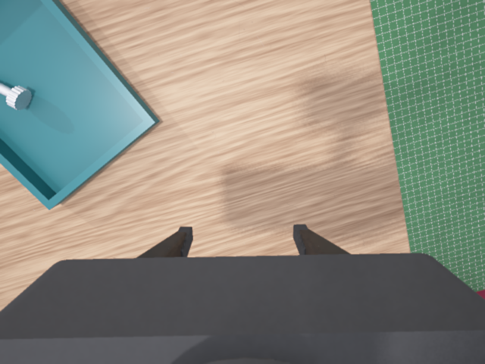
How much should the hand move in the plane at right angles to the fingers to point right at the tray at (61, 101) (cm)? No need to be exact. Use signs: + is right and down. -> (-16, -7)
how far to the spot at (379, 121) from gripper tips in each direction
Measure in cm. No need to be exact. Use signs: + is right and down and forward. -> (13, -5, 13)
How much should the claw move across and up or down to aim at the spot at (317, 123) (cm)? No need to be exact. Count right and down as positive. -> (7, -5)
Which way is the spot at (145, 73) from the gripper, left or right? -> left
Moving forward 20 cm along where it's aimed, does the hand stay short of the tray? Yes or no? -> no
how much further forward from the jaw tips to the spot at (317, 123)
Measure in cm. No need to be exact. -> 13
